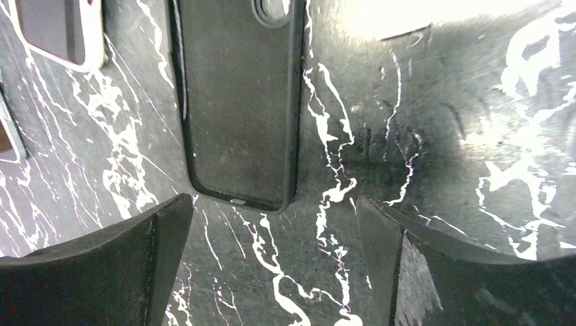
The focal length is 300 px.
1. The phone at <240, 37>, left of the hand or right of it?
left
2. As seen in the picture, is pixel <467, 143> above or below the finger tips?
above
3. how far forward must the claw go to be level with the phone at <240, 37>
7.0 centimeters
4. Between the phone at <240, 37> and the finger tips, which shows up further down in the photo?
the finger tips
